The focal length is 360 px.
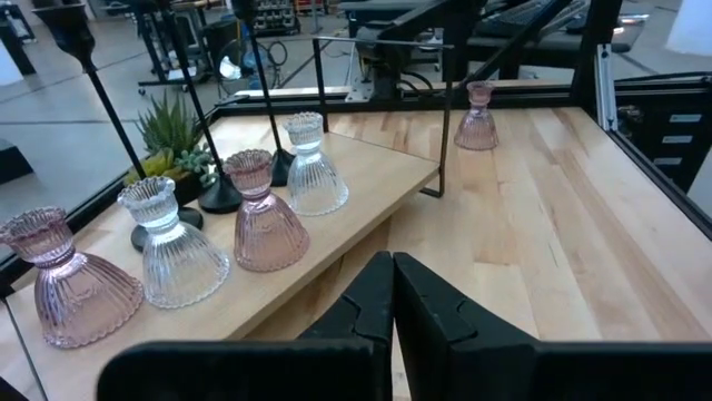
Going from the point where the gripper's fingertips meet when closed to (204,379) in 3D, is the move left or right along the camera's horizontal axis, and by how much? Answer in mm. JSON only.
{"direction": "left", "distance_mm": 26}

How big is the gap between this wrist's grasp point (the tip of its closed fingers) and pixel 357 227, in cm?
25.0

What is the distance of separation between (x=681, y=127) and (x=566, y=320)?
0.57 m

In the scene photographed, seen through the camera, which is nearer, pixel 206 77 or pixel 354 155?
pixel 354 155

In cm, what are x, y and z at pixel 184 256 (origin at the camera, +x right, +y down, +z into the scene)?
(-14.1, 4.3, 28.9)

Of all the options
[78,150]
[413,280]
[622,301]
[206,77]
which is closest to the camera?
[413,280]

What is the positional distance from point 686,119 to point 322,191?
0.67 metres

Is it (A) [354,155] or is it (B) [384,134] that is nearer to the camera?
(A) [354,155]

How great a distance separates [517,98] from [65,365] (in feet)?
2.44

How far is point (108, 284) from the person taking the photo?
0.912 ft

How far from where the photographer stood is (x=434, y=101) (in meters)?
0.71

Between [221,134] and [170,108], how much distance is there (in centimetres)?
23.6

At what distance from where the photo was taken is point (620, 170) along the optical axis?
0.48 metres

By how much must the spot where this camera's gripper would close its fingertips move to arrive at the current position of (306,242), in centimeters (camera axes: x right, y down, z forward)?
(-6.0, 1.7, 23.1)

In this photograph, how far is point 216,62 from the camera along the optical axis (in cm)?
327.6

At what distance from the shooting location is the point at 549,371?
3.6cm

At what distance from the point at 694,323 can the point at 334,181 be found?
33.7 cm

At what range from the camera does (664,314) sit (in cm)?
29.8

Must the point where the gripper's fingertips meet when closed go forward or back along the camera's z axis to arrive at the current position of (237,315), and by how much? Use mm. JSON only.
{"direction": "forward", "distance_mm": 171}

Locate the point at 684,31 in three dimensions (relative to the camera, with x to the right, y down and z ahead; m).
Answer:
(2.383, -1.260, 2.616)

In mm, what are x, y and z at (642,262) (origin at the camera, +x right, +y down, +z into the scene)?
(276, 57, 347)

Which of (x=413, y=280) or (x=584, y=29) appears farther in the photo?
(x=584, y=29)

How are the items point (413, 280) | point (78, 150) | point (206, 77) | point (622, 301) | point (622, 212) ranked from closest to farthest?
point (413, 280) → point (622, 301) → point (622, 212) → point (78, 150) → point (206, 77)

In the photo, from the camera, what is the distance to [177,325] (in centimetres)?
27.7

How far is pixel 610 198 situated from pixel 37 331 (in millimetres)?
591

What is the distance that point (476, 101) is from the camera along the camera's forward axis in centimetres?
54.7

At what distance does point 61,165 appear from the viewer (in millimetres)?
2655
